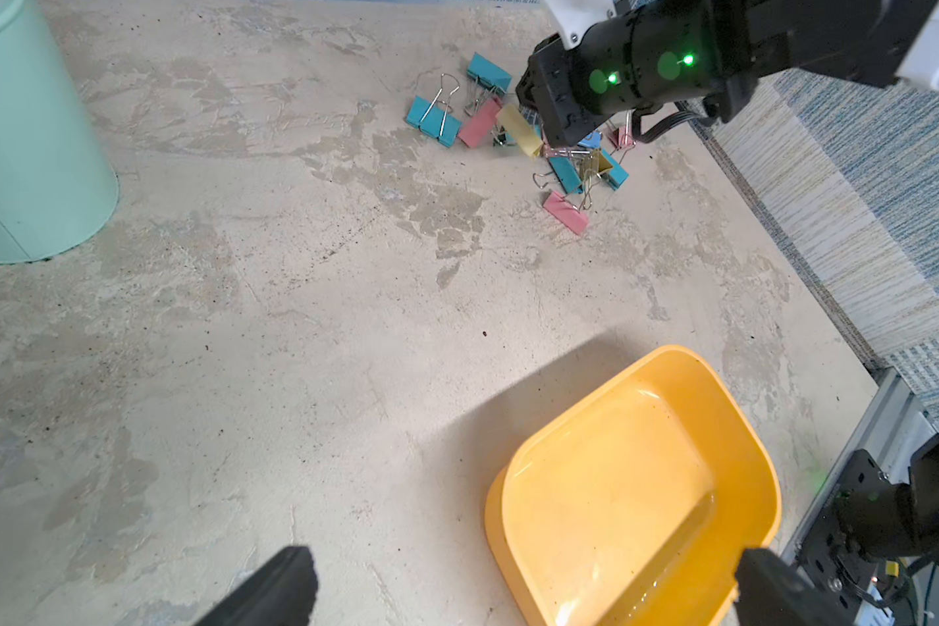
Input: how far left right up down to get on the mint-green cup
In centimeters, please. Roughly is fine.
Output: left 27, then up 4
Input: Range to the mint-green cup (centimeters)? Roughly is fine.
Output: 23
